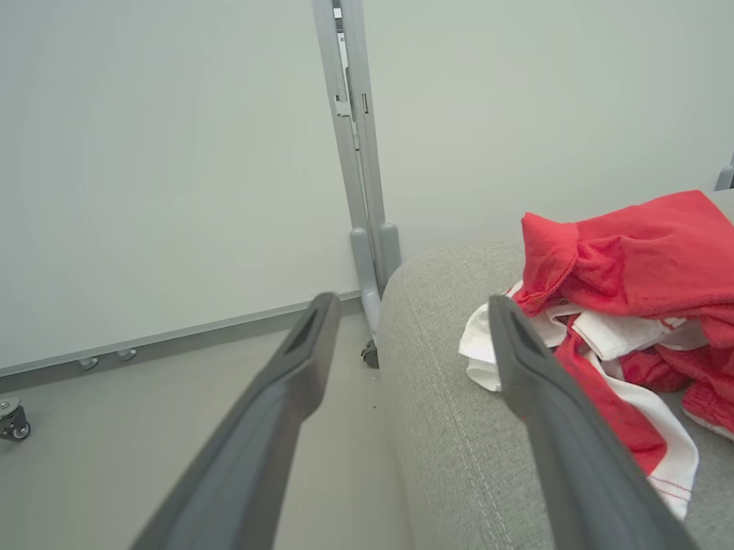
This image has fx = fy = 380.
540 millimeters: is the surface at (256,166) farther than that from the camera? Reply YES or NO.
YES

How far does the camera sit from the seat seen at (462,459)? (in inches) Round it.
10 inches

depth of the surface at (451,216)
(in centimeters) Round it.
84 centimeters

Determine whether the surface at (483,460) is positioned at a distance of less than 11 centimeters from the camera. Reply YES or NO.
NO

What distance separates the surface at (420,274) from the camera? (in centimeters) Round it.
44 centimeters

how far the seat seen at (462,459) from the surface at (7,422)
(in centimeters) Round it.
90 centimeters

